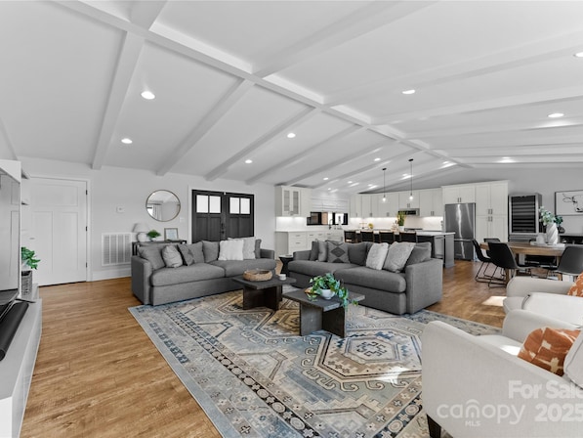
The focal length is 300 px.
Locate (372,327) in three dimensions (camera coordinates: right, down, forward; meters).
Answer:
(0.88, 1.16, 3.23)

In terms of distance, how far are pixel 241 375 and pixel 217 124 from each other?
3628 millimetres

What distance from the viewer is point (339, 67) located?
3.25 m

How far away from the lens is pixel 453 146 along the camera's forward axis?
20.3 feet

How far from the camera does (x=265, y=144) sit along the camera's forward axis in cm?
535

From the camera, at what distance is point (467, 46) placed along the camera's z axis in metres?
2.68

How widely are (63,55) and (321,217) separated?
7.86 metres

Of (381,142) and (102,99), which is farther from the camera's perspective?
(381,142)

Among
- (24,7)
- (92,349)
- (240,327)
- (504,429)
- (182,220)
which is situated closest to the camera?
(504,429)

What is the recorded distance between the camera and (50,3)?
7.52 feet

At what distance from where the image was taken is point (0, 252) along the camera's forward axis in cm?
218

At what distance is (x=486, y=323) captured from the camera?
3329mm

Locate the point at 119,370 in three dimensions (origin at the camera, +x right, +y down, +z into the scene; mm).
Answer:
(-1355, 1190, 2399)

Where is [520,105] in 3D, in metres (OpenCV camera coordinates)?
(2.82, -1.40, 3.64)

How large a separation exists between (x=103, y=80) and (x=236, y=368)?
3243 mm

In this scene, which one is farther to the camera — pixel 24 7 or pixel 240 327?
pixel 240 327

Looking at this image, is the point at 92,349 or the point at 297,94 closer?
the point at 92,349

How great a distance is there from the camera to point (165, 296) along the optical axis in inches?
163

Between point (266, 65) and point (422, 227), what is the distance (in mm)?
8283

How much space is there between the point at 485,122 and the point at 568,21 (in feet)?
8.49

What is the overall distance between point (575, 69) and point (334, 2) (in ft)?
8.54

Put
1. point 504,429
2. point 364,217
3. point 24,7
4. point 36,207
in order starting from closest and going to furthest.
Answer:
1. point 504,429
2. point 24,7
3. point 36,207
4. point 364,217

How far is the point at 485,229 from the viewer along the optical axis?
814cm
